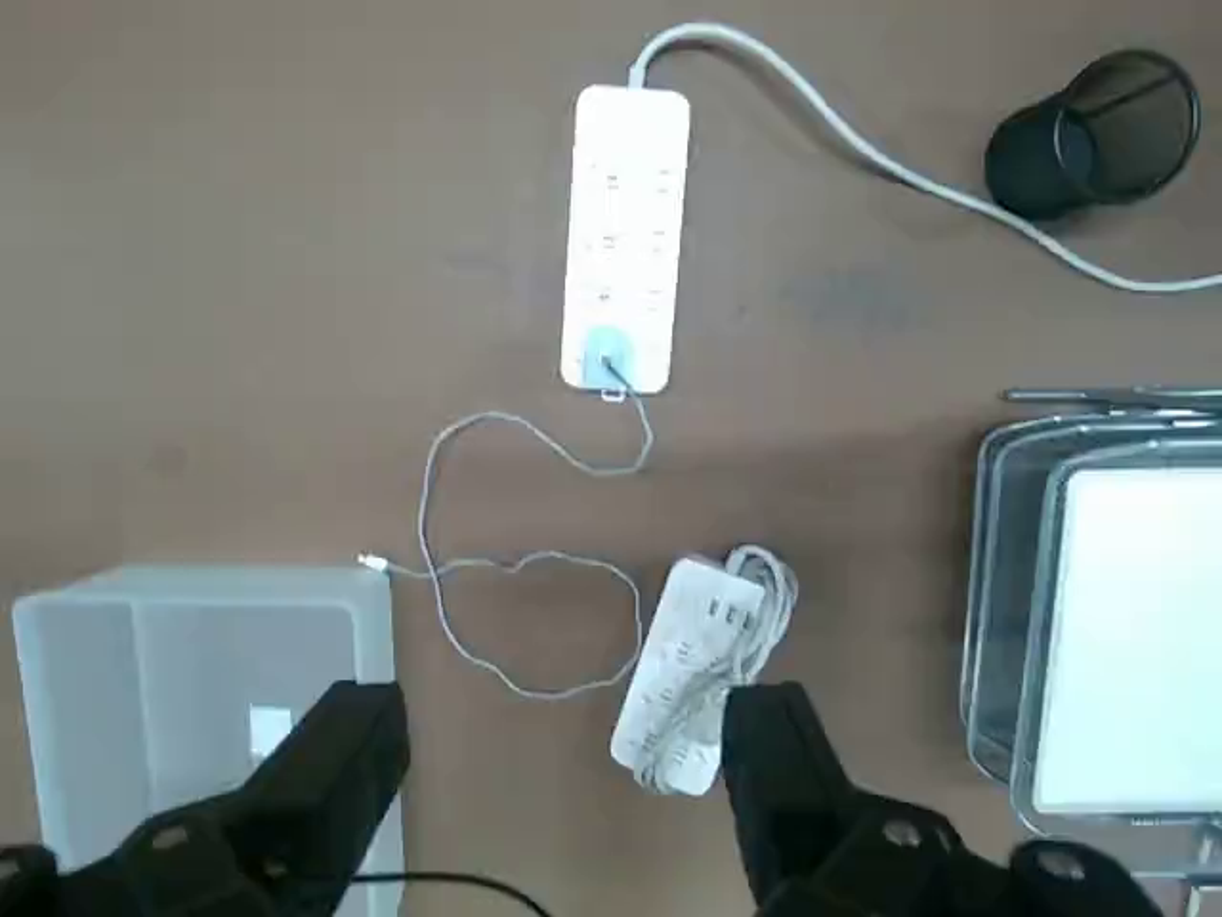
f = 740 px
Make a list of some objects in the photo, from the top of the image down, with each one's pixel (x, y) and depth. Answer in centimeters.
1. black mesh cup: [1127, 123], 49.9 cm
2. white power strip: [631, 146], 52.3 cm
3. clear plastic container: [1016, 463], 53.4 cm
4. white power strip: [713, 631], 57.0 cm
5. clear plastic container: [147, 690], 62.4 cm
6. white charging cable: [695, 717], 56.5 cm
7. clear plastic container: [1117, 744], 45.0 cm

